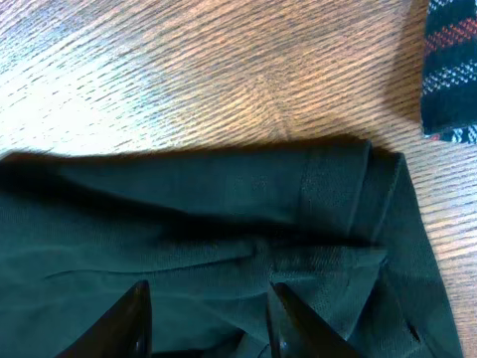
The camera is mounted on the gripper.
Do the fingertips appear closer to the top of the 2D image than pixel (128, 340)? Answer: Yes.
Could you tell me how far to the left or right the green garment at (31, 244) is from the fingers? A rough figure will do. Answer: Taken left-right from the claw, the green garment at (31, 244) is located 10 centimetres left.
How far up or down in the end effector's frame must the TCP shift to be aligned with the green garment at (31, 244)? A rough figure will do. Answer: For the arm to point straight at the green garment at (31, 244), its up/down shift in the tool frame is 3 centimetres down.
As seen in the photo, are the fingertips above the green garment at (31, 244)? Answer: No.
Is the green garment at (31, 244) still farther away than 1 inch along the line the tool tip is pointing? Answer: Yes
